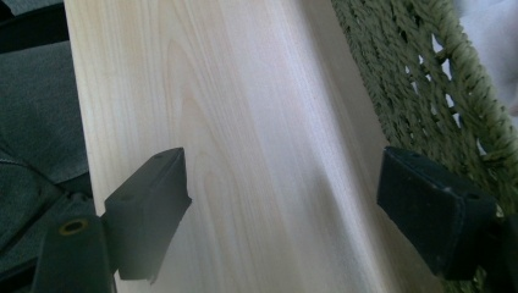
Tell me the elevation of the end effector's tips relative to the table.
~1.8 in.

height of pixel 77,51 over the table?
~0.0 in.

